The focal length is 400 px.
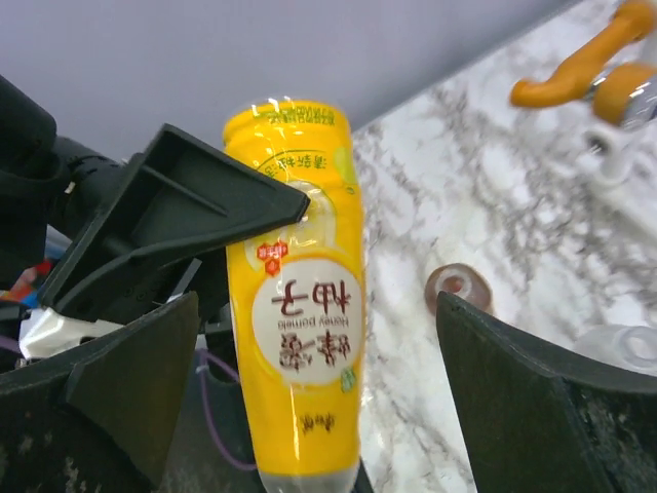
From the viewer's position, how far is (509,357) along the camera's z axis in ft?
0.28

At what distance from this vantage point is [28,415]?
6.7cm

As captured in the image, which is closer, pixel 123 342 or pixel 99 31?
pixel 123 342

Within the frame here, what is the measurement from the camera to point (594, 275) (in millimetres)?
487

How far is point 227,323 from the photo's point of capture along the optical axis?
1.583ft

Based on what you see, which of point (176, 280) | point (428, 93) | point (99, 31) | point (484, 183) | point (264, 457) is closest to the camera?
point (264, 457)

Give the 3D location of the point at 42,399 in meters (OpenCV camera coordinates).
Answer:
(-0.051, 0.026, 0.070)

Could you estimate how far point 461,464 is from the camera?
46.5 centimetres

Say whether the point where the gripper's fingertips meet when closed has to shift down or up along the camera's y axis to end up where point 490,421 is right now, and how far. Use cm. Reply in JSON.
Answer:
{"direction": "down", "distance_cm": 2.2}

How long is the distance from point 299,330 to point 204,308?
0.10 m

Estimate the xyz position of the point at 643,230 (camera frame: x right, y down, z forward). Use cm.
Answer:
(37.7, -2.3, 48.1)

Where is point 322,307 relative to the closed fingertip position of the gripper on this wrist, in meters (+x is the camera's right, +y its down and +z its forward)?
(0.002, 0.006, 0.025)

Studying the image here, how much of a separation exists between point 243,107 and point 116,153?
0.661 ft

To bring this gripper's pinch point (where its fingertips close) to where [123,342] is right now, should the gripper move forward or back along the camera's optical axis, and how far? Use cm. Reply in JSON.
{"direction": "back", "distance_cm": 5.1}

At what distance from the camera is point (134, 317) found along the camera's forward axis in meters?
0.23

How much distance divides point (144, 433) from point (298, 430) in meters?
0.08

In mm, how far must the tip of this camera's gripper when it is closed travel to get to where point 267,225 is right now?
45

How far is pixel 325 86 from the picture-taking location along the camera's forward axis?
63.9 cm

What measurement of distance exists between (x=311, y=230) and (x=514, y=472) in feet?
0.39

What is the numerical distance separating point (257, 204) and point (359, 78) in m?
0.54

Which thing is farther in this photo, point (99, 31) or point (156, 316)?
point (99, 31)

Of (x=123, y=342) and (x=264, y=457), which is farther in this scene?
(x=264, y=457)

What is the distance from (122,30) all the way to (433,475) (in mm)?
640

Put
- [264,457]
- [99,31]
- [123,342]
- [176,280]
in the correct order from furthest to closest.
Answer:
[99,31]
[176,280]
[264,457]
[123,342]

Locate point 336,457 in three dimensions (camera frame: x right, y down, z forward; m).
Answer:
(0.002, 0.089, 0.171)

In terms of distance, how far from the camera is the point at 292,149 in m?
0.18

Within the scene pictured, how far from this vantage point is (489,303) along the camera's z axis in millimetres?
385
